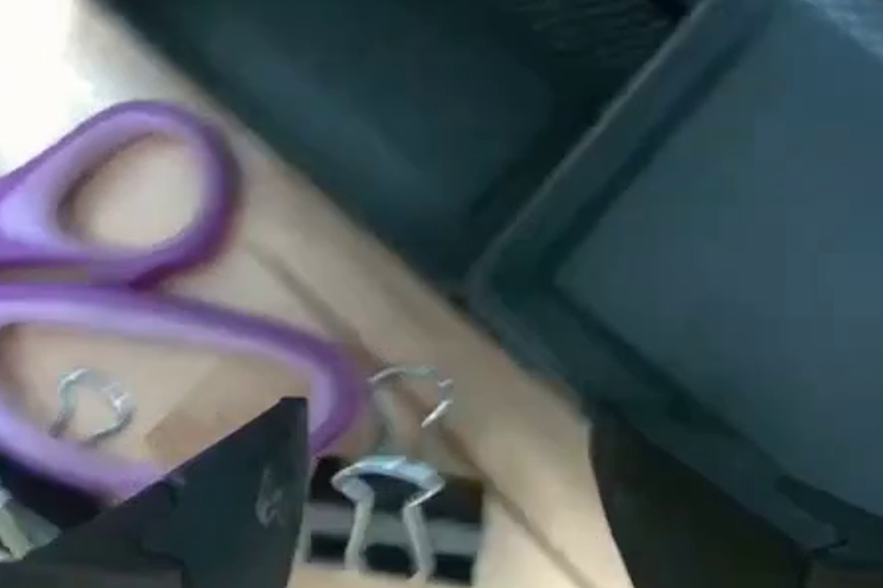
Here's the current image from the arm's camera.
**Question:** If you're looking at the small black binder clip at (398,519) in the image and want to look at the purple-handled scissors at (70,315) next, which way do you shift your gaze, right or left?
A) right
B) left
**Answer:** B

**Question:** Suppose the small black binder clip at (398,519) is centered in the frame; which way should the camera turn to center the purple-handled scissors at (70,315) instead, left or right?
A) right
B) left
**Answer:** B

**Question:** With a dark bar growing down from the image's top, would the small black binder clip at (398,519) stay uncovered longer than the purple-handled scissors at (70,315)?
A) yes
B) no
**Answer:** A

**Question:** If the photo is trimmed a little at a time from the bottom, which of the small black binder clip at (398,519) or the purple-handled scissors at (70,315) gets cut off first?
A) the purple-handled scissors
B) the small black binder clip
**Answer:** B

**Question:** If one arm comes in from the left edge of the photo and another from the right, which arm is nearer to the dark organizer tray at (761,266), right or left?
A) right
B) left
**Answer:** A

